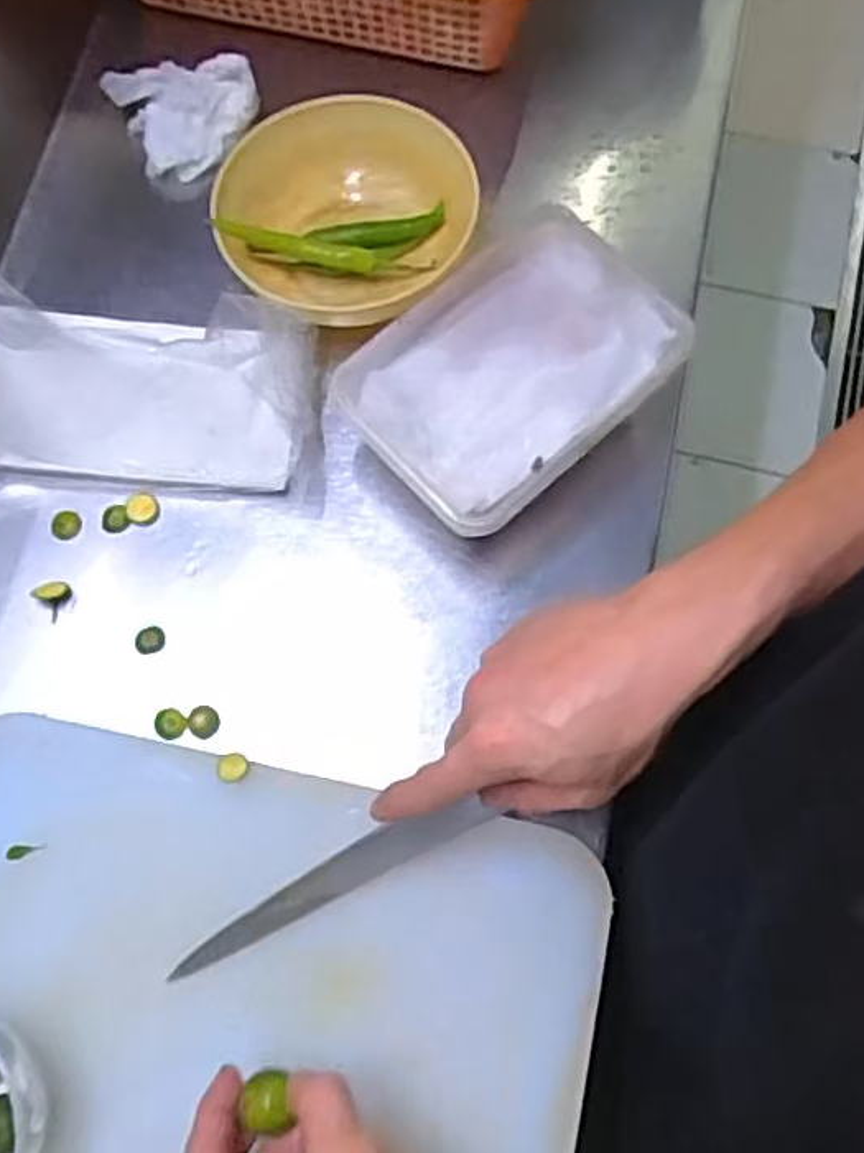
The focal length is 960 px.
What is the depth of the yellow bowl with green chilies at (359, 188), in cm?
57.3
